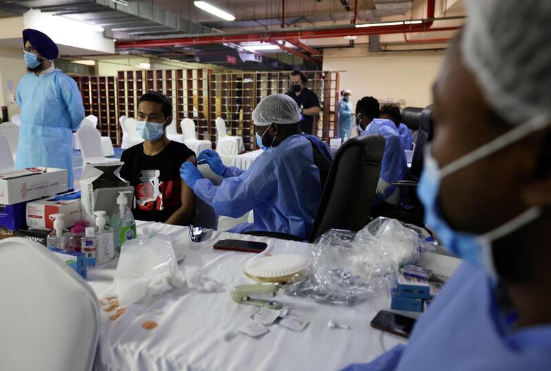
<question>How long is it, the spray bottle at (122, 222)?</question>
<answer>0.2 metres, roughly.</answer>
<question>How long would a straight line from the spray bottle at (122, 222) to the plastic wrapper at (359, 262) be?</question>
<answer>Looks like 0.7 metres.</answer>
